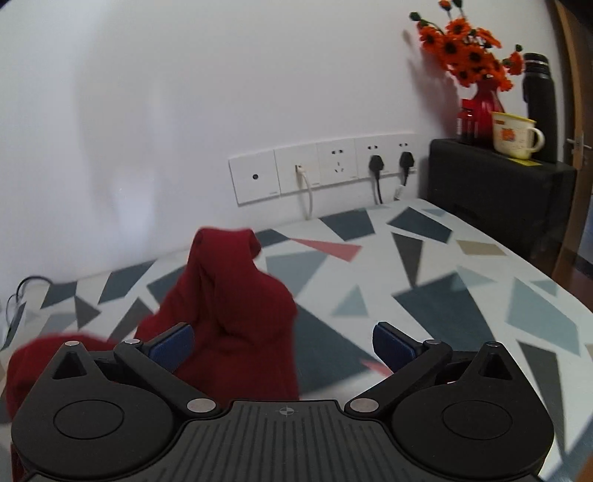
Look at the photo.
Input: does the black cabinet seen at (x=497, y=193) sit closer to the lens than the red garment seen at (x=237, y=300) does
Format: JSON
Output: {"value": false}
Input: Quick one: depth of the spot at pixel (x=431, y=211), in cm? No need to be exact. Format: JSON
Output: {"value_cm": 53}
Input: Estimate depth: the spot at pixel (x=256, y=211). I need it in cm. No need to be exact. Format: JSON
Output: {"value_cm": 55}
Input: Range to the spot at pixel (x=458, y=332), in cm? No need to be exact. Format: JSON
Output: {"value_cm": 26}
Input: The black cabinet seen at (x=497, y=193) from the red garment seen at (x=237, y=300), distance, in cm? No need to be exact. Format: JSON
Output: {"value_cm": 48}
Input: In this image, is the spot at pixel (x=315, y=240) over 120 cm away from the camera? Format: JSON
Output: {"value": false}
